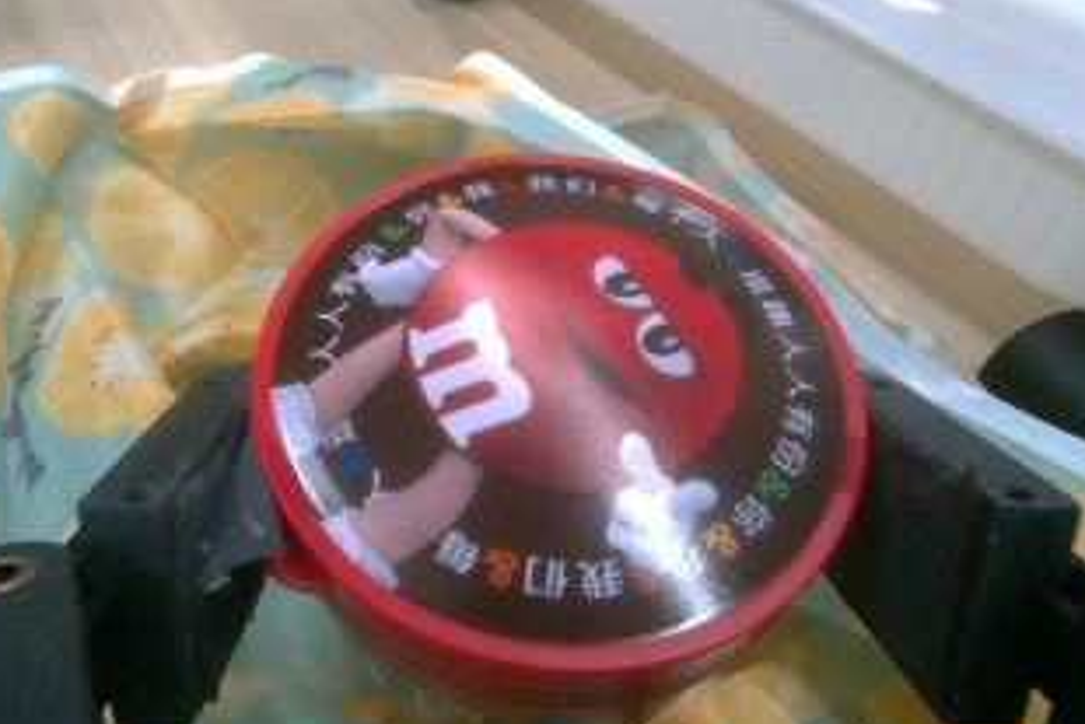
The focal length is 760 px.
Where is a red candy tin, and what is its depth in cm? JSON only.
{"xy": [558, 403], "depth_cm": 7.8}
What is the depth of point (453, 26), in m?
0.35
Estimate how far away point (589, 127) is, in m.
0.17
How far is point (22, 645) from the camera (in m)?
0.06
